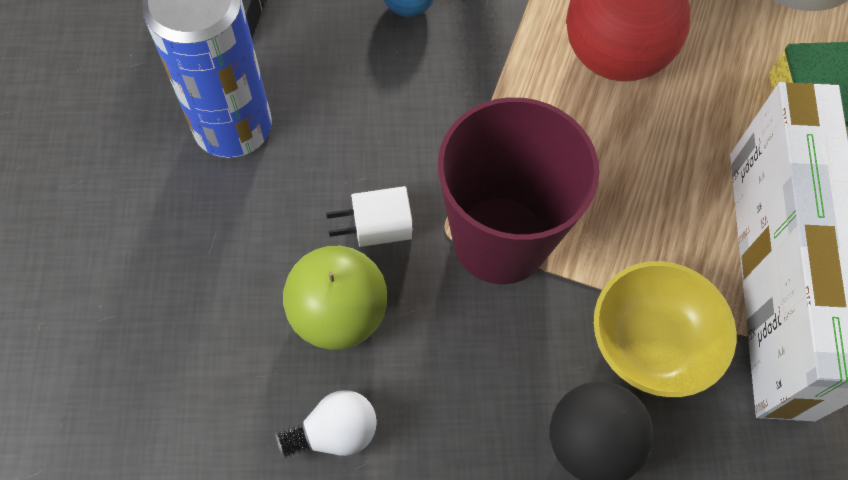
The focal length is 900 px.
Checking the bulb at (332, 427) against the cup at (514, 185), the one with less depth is the bulb.
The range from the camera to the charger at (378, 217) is 55.3 cm.
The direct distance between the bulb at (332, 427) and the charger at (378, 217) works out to 13.4 cm.
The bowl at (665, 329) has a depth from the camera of 54.9 cm.
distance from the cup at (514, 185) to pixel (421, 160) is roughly 6.9 cm
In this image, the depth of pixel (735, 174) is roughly 59.1 cm.
